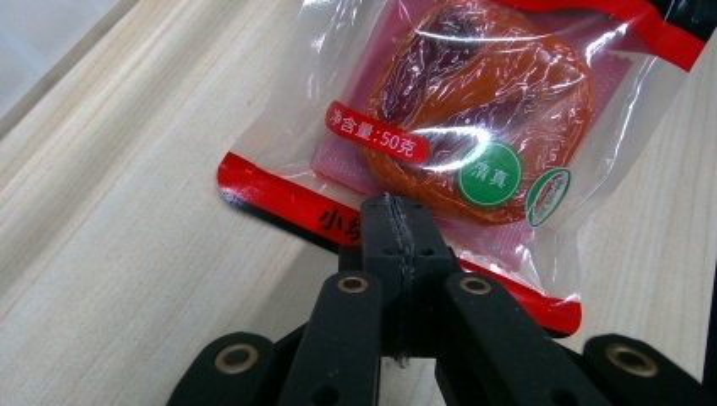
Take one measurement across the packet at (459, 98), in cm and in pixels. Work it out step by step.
True size ≈ 13.4 cm
Edges: (296, 25), (624, 173)
Apparent size = √((624 - 296)² + (173 - 25)²) = 360 px
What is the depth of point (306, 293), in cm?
10.7
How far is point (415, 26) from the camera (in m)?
0.104
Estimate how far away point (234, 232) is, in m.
0.110
